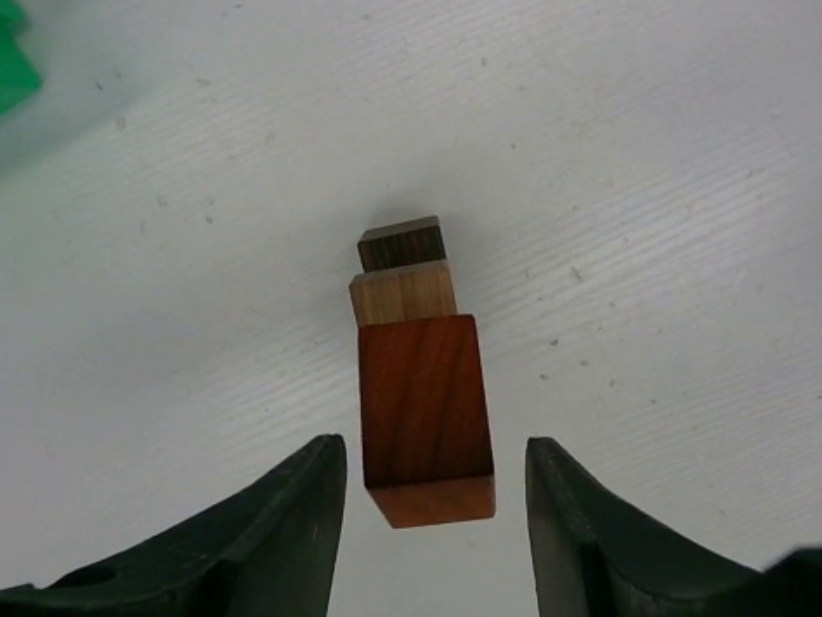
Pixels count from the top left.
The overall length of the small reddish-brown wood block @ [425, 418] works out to 0.05 m.
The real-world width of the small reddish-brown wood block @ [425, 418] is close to 0.03 m.
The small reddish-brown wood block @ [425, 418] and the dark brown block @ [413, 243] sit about 0.10 m from each other.
